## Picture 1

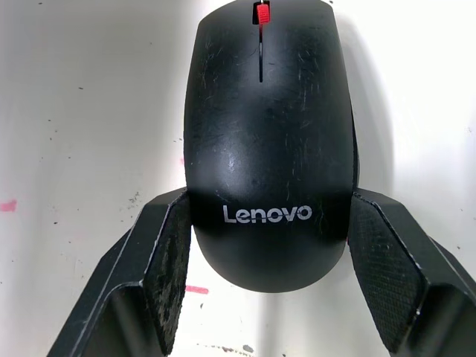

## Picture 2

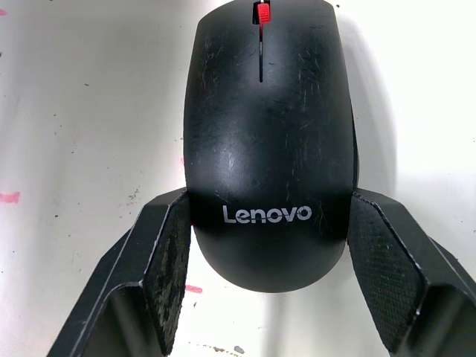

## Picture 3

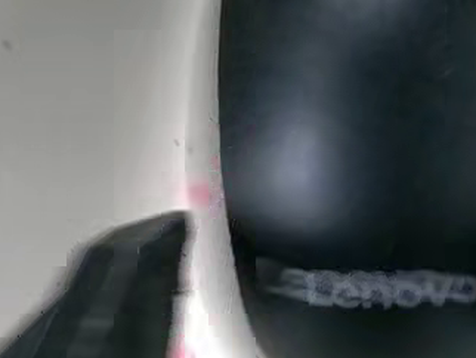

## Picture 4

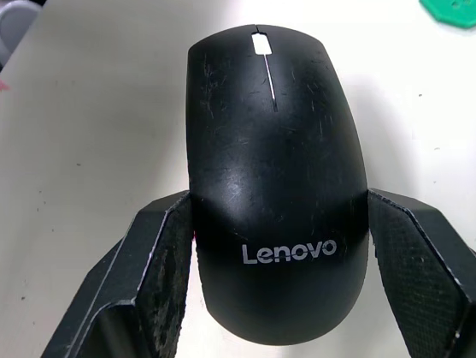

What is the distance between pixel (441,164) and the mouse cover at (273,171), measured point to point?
11.8 centimeters
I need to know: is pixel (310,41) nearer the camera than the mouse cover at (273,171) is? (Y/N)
N
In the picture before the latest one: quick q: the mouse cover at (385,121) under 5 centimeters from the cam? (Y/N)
N
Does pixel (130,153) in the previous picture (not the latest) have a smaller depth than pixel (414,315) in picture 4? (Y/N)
N
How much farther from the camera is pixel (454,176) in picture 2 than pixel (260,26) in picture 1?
2.0 centimeters
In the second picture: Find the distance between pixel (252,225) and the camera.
8.4 centimeters
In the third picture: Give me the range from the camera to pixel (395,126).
9.5 centimeters
